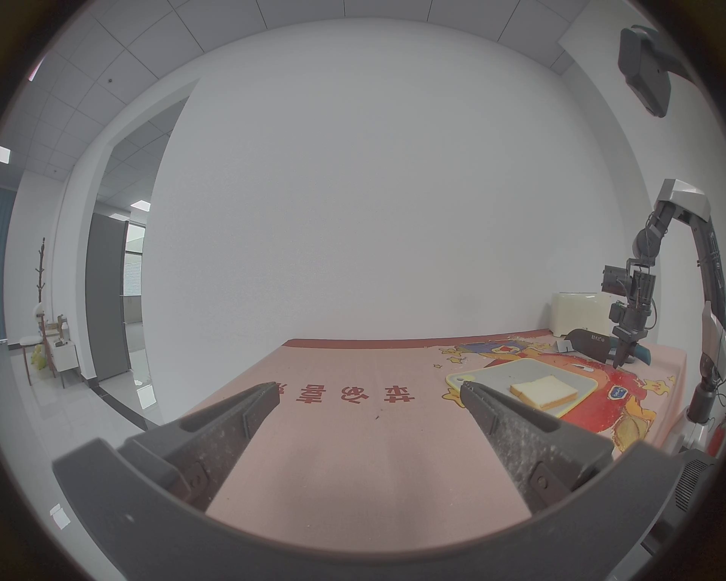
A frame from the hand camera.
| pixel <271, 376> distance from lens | 14.0 inches |
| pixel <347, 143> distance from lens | 25.5 inches |
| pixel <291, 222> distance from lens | 25.7 inches |
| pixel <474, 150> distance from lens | 25.7 inches |
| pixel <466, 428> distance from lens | 7.9 inches |
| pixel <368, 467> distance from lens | 6.1 inches |
